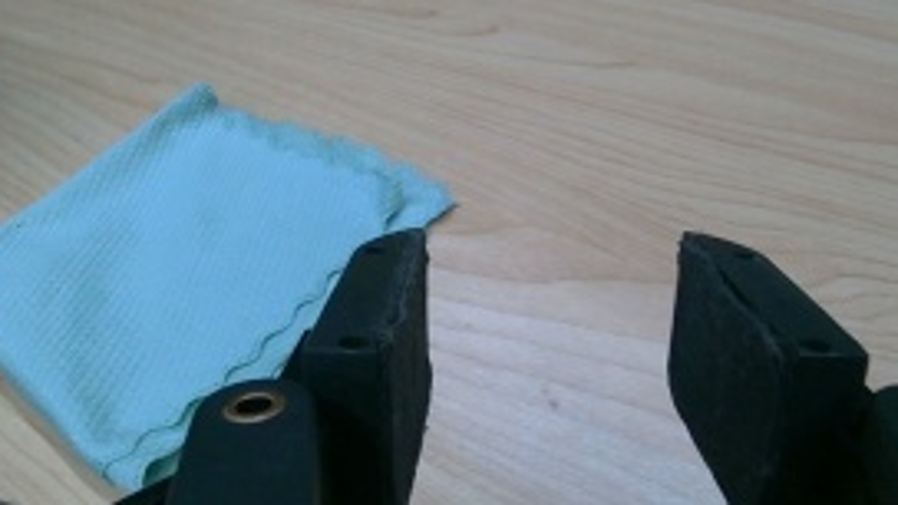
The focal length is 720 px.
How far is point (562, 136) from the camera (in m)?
0.27
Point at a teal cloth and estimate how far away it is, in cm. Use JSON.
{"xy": [133, 298], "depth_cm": 23.2}
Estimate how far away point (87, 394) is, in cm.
21.1
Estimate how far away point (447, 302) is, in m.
0.22
